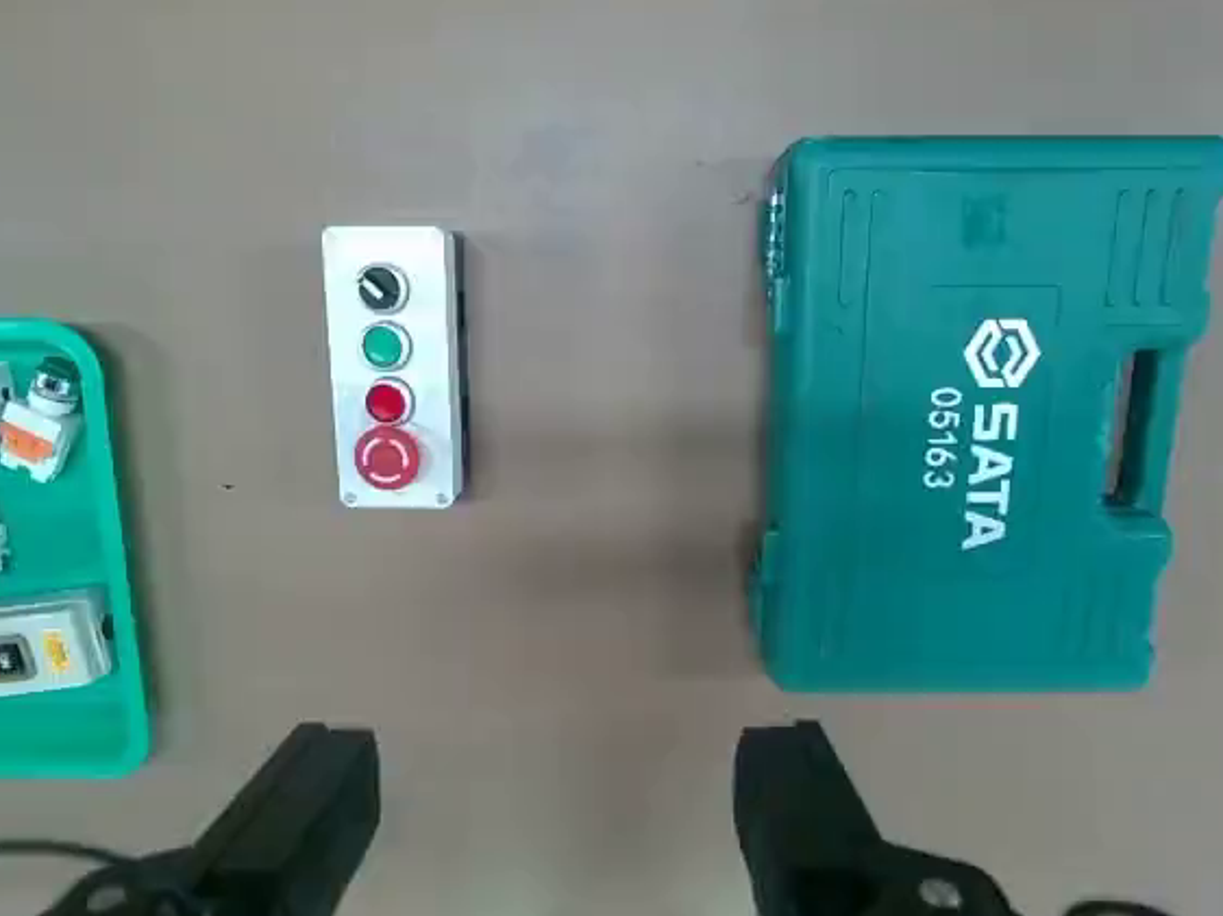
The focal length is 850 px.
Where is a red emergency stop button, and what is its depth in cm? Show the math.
Pixel: (388, 453)
Opposite edges: (355, 456), (418, 456)
Apparent size = 418 - 355 = 63 px
Real size ≈ 3.7 cm
Depth = focal length × real size / apparent size = 850 × 3.7 / 63 = 49.9 cm
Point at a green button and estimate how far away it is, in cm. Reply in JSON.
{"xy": [384, 344], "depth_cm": 49.2}
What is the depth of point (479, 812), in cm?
65.5
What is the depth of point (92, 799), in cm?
65.5
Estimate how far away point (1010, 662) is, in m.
0.538
